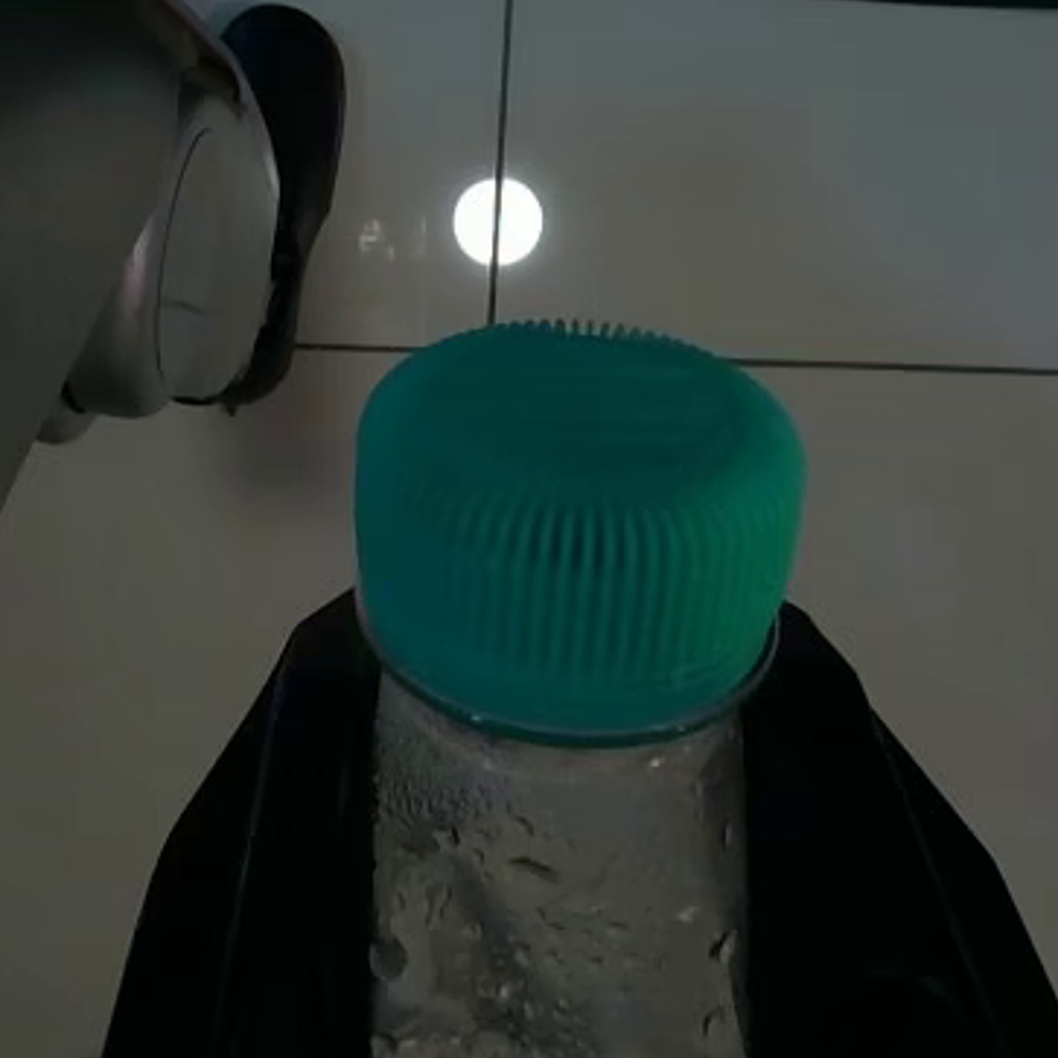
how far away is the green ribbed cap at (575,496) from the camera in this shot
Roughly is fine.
7 cm

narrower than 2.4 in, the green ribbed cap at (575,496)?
yes

